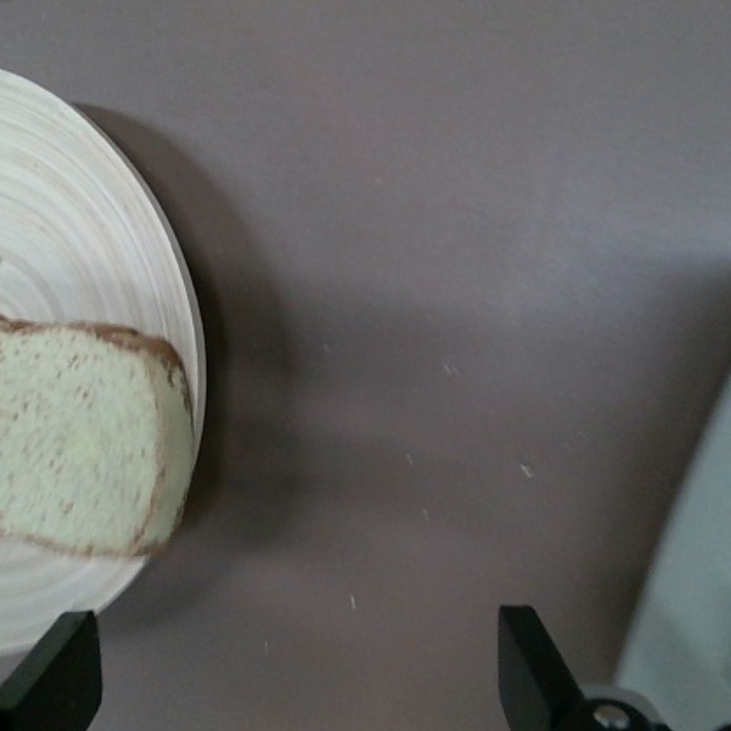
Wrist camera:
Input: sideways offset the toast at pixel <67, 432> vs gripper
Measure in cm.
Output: 12.0 centimetres to the left
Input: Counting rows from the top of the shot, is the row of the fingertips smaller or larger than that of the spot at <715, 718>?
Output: smaller
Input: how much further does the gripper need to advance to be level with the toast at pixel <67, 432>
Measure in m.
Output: 0.163 metres
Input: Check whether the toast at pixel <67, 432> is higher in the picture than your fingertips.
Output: yes
